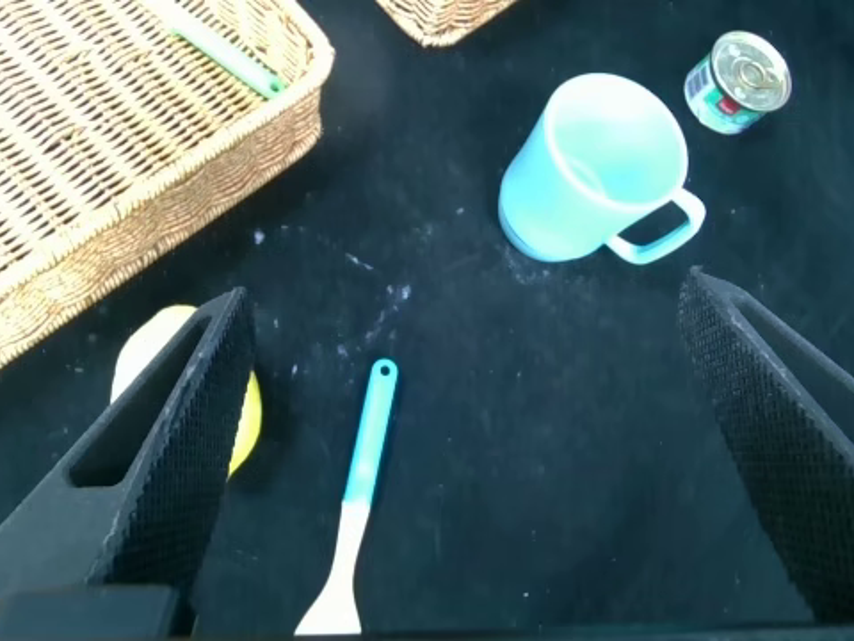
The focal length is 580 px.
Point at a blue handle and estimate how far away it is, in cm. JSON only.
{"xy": [385, 373], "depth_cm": 31.7}
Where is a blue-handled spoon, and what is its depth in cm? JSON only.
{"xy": [333, 604], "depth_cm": 28.8}
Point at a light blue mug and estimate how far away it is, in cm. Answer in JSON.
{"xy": [598, 168], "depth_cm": 34.3}
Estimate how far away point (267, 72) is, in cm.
34.6
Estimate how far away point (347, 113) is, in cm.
36.9
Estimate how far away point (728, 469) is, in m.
0.36
